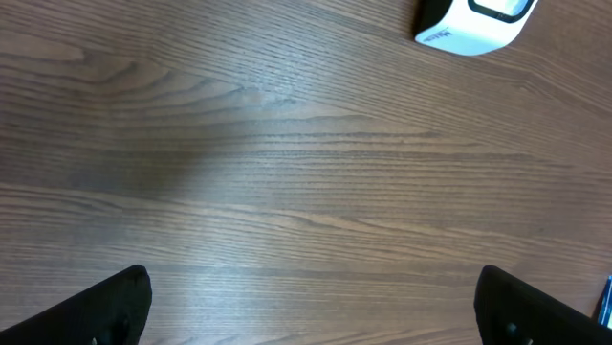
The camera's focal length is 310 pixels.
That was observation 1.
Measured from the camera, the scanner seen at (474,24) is 29 cm away.
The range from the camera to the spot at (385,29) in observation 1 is 33 cm.
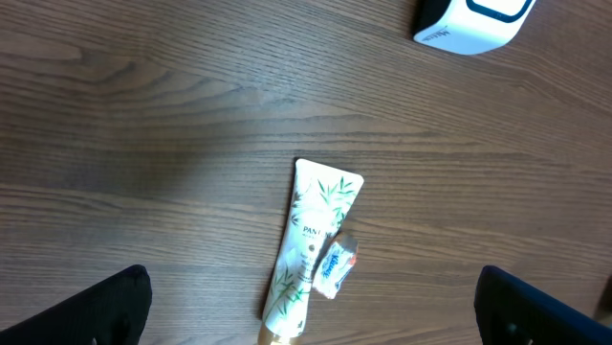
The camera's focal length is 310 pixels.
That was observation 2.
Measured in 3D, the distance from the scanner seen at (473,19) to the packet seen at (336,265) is 27 cm.
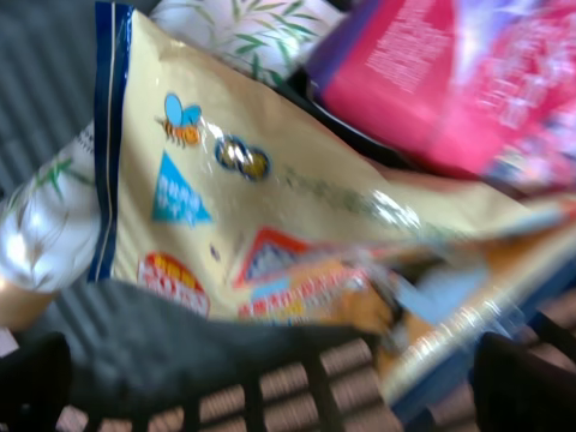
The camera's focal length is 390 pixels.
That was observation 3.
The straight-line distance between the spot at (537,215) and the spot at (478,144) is 4 cm.
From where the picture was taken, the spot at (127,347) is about 23 cm away.
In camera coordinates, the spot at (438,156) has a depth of 17 cm.
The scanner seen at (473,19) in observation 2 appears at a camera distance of 28 cm.
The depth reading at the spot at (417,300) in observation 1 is 44 cm.
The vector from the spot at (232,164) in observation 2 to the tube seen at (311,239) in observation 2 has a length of 11 cm.
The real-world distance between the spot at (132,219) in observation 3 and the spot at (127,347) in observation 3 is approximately 10 cm.
